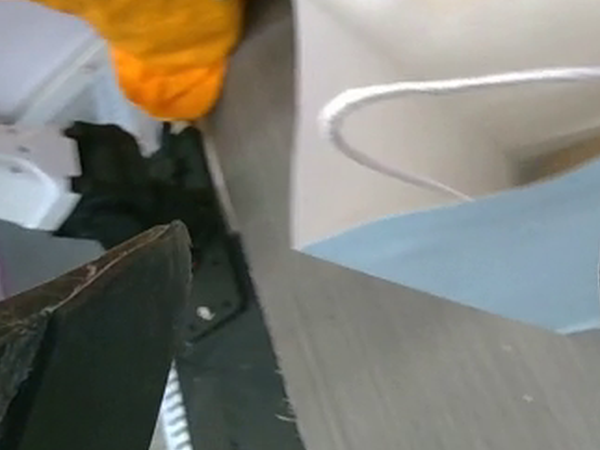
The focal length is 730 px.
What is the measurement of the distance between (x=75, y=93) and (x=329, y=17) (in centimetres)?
63.0

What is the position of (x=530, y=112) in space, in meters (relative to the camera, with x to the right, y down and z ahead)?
(0.132, -0.064, 0.402)

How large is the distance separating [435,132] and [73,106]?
59.2cm

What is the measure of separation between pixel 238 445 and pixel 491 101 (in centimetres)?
35.0

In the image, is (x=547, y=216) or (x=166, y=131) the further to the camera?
(x=166, y=131)

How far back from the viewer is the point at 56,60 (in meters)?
0.873

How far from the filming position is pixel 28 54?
86.1 cm

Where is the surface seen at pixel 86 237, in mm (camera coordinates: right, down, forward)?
(-159, 8, 580)

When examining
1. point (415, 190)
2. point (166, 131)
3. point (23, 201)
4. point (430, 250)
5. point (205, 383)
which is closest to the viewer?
point (430, 250)

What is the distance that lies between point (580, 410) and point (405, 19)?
0.898 feet

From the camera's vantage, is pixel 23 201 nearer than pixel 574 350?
No

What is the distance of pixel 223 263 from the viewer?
635mm

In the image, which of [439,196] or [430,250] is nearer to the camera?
[430,250]

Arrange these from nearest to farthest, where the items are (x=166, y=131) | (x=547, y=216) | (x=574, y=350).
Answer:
(x=547, y=216) < (x=574, y=350) < (x=166, y=131)

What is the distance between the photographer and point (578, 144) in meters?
0.446

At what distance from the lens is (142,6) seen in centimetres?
63.1

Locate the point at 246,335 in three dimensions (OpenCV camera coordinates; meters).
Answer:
(-0.042, 0.089, 0.615)

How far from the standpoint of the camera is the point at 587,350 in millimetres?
440

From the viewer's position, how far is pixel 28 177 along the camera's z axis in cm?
52.8

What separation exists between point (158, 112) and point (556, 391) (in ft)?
1.504

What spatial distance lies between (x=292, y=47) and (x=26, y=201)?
0.867 ft

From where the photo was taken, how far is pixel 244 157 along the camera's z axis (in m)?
0.669

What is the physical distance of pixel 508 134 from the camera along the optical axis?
428mm
